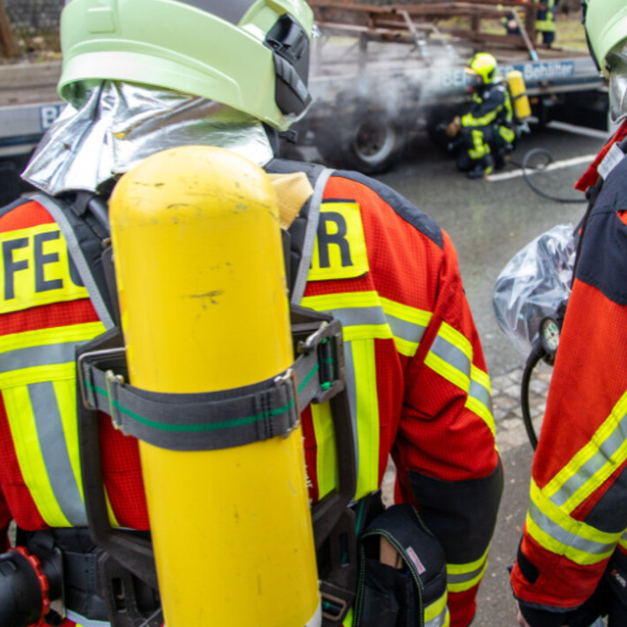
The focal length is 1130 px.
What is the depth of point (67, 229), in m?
1.196
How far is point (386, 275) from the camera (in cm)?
127.5
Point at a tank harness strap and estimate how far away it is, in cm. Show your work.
Position in the image: (218, 407)
Endpoints: (87, 407), (345, 375)
Apparent size = sqrt((345 - 87)**2 + (407 - 375)**2) = 260 px
Physical size ~ 24.1 cm
Distance from the camera = focal length * physical size / apparent size = 1130 * 24.1 / 260 = 104.7 cm
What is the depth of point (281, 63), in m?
1.328
